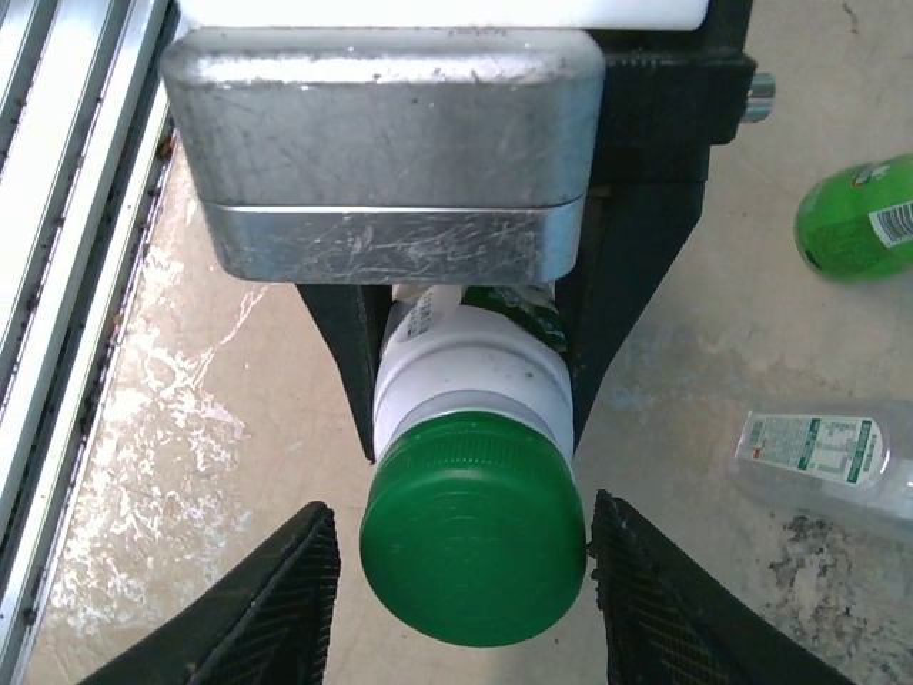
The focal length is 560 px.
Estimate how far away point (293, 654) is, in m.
0.08
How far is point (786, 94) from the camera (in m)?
0.35
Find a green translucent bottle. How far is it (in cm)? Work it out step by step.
Location: (853, 220)
Endpoints: (853, 167), (853, 278)
Size in the image = 278 - 167 = 111 px
Actual size: about 6.3 cm
Depth = focal length * actual size / size in the image = 560 * 6.3 / 111 = 31.8 cm
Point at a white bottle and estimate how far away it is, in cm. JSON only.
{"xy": [474, 534], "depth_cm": 9.1}
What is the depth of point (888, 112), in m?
0.36
